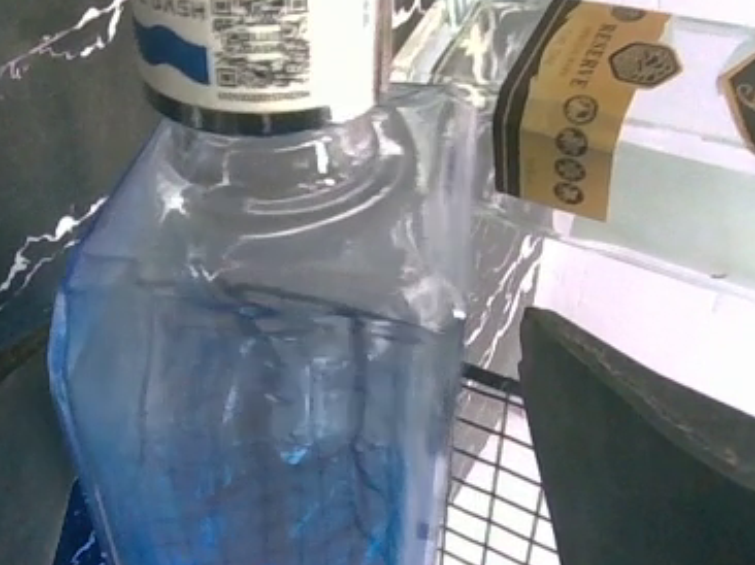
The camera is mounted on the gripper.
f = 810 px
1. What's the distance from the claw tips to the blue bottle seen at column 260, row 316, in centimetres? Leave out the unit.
5.3
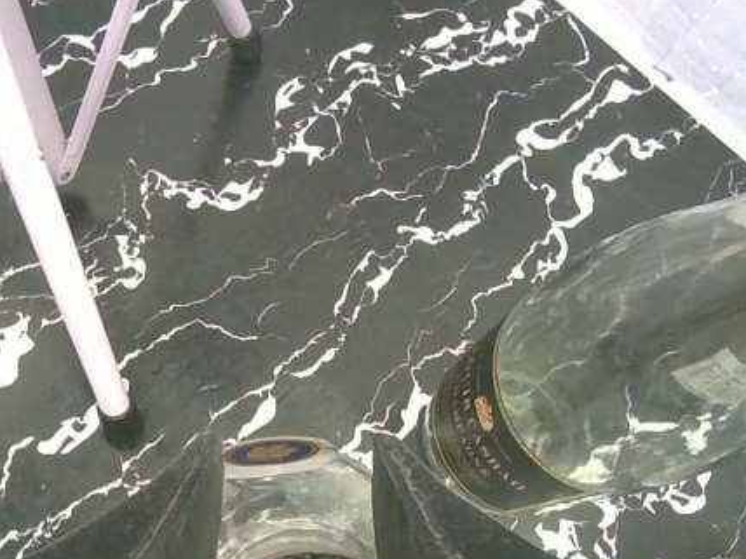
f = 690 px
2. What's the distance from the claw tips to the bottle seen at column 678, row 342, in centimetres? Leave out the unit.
10.6
